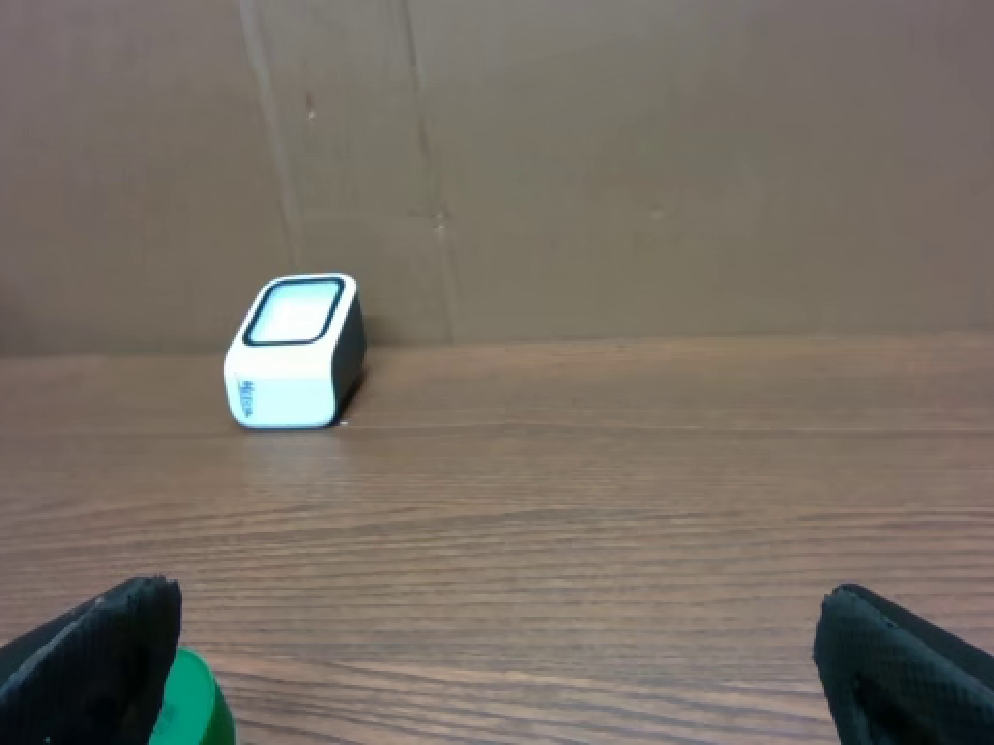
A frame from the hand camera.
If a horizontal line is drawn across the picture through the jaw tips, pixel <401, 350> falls above it.
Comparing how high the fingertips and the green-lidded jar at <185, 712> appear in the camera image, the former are higher.
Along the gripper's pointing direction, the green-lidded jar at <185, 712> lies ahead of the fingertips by 2.7 inches.
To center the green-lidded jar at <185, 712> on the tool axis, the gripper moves 3.8 inches to the left and 4.3 inches down.
